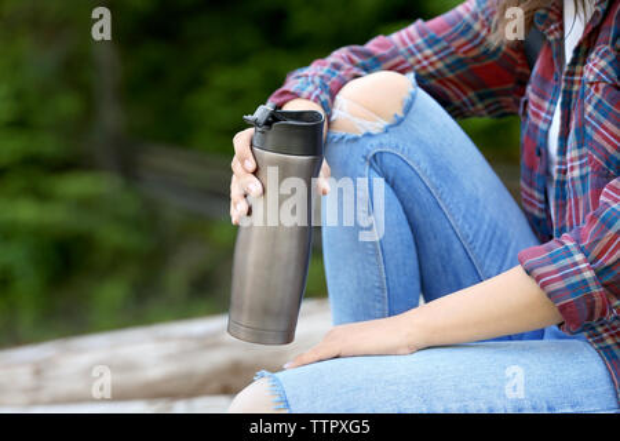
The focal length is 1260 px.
Checking: how far is the black bottle lid from my camera right now?
a. 210.1 cm
b. 115.9 cm
Answer: b
Compute the real length of the black bottle lid.
a. 4.8 cm
b. 7.3 cm
c. 3.2 cm
Answer: b
